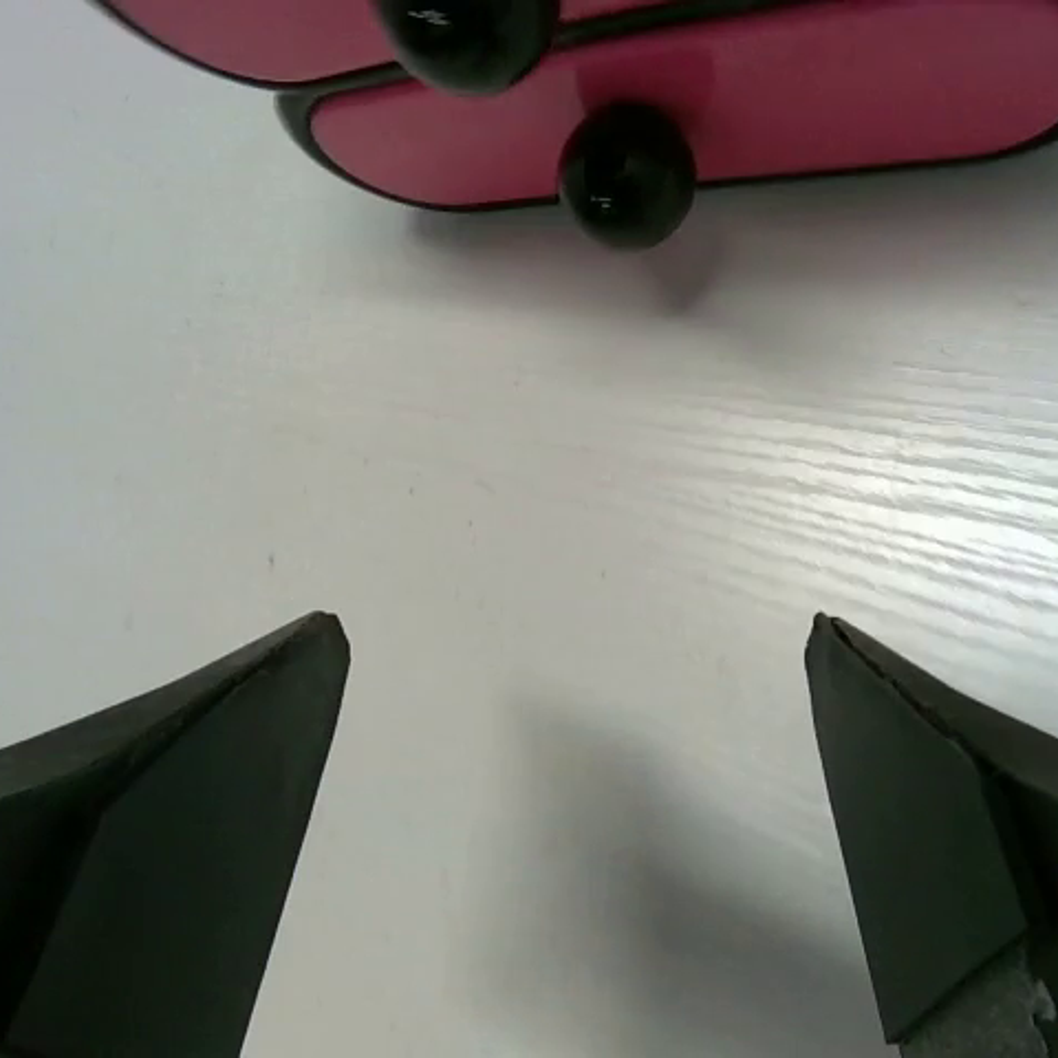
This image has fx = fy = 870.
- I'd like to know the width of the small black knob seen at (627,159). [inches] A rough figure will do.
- 1 inch.
